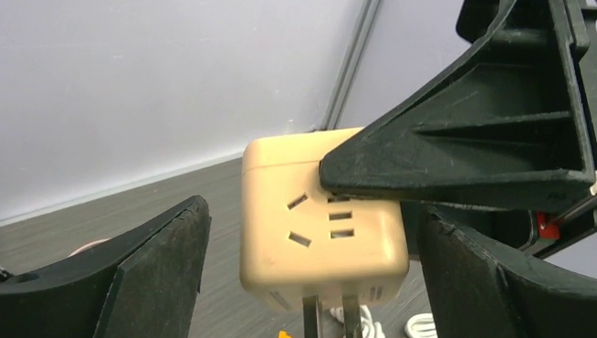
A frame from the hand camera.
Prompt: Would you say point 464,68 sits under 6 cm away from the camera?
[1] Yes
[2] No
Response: [2] No

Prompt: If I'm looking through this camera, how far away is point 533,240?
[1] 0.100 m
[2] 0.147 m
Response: [2] 0.147 m

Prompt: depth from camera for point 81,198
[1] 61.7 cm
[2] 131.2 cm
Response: [1] 61.7 cm

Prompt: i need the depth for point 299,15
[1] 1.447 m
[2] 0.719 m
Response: [2] 0.719 m

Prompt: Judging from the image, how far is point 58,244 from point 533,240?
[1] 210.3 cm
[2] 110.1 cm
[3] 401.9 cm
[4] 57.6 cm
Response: [4] 57.6 cm

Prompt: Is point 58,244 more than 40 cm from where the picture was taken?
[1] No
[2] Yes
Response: [2] Yes

